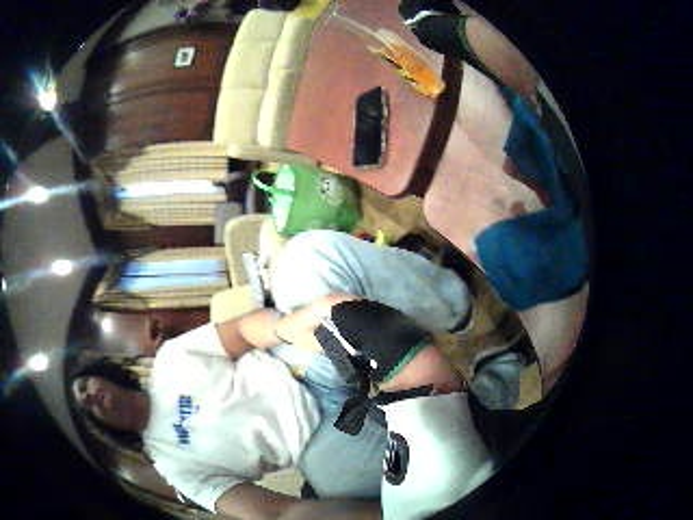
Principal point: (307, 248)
z offset pixel 410,170 from pixel 455,193 - 0.055 m
pixel 321,102 vs pixel 193,148 farther - pixel 193,148
pixel 453,293 / pixel 321,102 distance - 0.610 m
camera proximity pixel 453,293 vs pixel 174,183 - pixel 453,293
